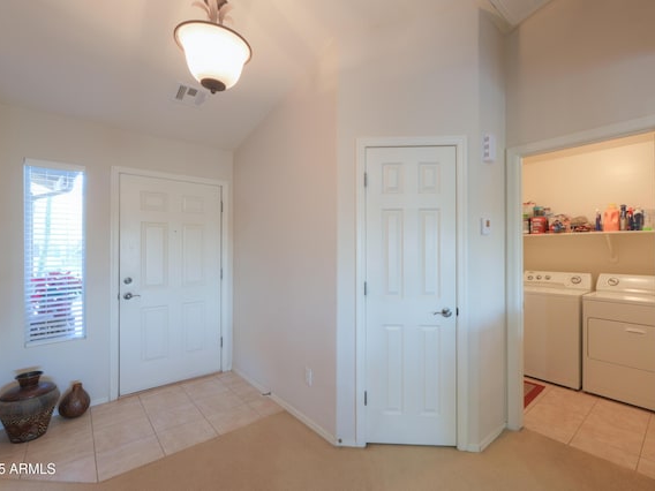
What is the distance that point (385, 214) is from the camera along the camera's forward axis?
210 cm

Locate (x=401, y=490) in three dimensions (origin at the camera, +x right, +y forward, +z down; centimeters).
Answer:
(43, 171, 139)

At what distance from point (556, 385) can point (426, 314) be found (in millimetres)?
2048

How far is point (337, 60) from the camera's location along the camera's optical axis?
7.08 ft

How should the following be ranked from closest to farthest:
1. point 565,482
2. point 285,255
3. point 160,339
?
point 565,482
point 285,255
point 160,339

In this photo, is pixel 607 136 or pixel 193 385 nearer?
pixel 607 136

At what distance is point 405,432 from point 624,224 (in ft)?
9.13

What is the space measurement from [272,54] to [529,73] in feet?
6.26

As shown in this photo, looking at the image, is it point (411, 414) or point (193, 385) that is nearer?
point (411, 414)

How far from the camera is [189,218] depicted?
3365 millimetres

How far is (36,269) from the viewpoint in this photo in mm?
2628

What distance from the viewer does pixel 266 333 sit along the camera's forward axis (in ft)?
9.76

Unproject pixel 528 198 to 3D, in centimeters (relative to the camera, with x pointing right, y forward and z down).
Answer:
(252, 367, -58)

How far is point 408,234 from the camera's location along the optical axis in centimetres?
207

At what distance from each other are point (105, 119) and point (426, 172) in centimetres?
285

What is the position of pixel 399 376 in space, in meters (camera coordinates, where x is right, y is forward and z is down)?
(0.51, 2.09, 0.91)

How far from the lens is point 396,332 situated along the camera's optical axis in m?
2.10

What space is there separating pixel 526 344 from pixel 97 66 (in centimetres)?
451

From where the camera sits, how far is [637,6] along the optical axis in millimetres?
1678

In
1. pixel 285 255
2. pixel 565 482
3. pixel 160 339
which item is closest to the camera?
pixel 565 482

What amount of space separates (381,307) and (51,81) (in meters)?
2.92

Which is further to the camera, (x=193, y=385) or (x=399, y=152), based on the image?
(x=193, y=385)

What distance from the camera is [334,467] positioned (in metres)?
1.91
